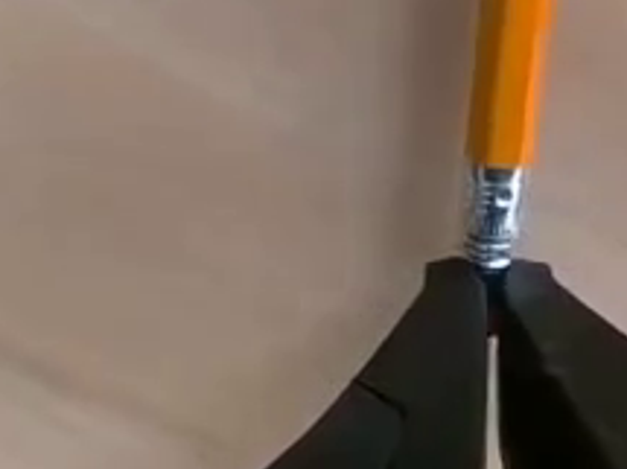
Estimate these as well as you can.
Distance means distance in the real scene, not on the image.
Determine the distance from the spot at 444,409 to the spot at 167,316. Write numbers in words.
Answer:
Two inches
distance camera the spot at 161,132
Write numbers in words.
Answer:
Four inches
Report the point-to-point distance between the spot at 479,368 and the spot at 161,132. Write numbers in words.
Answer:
Two inches
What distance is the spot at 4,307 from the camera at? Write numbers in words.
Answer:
Five inches
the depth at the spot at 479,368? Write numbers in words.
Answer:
Three inches
